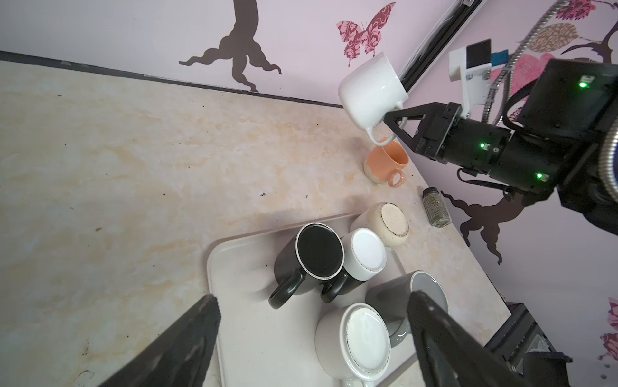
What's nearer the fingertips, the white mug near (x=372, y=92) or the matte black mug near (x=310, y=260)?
matte black mug

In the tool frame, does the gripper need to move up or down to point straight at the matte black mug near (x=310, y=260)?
down

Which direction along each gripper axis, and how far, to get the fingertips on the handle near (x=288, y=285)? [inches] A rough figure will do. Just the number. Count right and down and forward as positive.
-1, 6, 5

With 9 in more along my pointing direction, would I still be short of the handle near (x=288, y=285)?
No

